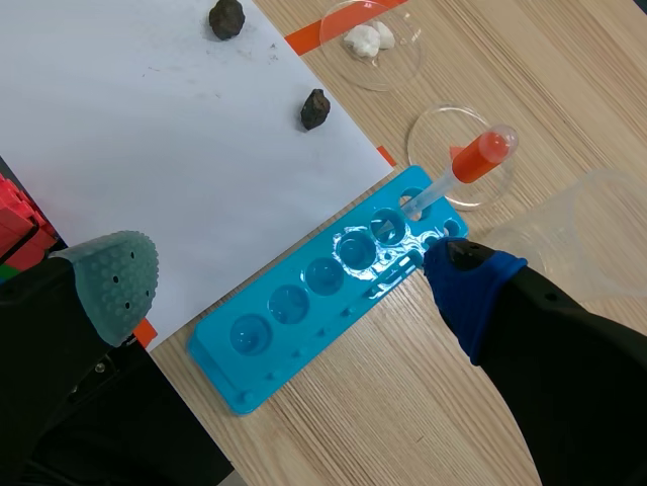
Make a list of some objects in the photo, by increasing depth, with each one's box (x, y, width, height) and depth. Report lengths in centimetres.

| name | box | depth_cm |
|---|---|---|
| plastic tube with orange band | [401, 125, 117, 93] | 15.0 |
| blue test tube rack | [188, 166, 280, 248] | 19.6 |
| white paper sheet | [0, 0, 390, 349] | 26.6 |
| dark brown rock | [301, 89, 30, 42] | 28.4 |
| dark brown rock | [208, 0, 38, 40] | 28.7 |
| white chunk | [344, 25, 36, 33] | 31.8 |
| white chunk | [372, 21, 23, 29] | 33.0 |
| clear petri dish | [407, 103, 107, 108] | 33.1 |
| clear petri dish | [319, 0, 104, 91] | 33.3 |
| clear plastic cup | [484, 170, 163, 131] | 34.3 |

